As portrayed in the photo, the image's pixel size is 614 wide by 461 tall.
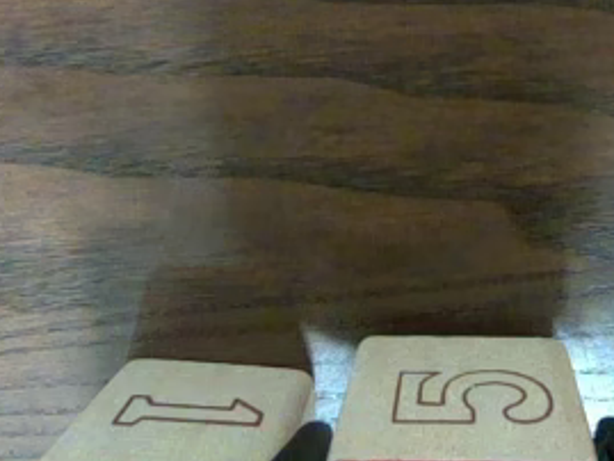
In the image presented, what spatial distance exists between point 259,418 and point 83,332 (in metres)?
0.033

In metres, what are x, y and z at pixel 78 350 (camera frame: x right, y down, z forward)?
(-0.034, 0.018, 0.123)

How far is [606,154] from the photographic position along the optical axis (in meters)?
0.100

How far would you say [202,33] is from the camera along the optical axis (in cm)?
10.5

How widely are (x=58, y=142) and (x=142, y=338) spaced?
32mm

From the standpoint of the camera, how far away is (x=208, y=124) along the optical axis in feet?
0.356

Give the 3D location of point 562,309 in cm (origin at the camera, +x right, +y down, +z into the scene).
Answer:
(3.8, 1.2, 10.8)

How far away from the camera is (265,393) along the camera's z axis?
0.111 meters

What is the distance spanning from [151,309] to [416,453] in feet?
0.174

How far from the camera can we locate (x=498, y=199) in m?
0.104

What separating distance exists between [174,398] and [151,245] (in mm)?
22

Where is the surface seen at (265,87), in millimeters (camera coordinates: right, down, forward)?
(-5, -20, 106)

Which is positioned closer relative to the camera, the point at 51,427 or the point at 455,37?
the point at 455,37

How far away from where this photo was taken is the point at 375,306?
112 mm

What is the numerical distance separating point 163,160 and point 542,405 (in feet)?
0.205

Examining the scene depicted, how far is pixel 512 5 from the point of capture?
0.097 meters

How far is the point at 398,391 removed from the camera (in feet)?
0.304

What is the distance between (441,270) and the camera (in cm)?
10.9

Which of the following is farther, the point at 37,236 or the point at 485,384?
the point at 37,236

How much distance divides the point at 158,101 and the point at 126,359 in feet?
0.133

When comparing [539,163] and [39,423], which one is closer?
[539,163]
